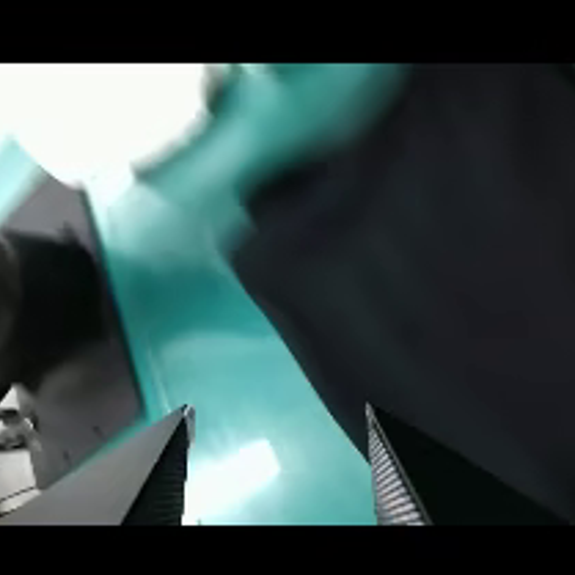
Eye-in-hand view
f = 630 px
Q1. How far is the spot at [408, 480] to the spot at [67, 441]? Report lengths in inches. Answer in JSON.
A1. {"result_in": 18.2}

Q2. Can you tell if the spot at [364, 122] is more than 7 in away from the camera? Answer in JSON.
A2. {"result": true}

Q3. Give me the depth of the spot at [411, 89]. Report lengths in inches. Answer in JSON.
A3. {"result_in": 13.8}

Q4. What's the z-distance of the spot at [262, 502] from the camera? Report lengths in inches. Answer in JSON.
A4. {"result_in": 14.9}

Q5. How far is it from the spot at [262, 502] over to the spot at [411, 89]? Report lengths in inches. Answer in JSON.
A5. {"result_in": 9.9}

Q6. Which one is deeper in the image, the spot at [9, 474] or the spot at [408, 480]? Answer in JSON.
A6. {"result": "spot at [9, 474]"}

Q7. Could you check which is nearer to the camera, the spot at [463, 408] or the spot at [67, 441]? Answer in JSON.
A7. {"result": "spot at [463, 408]"}

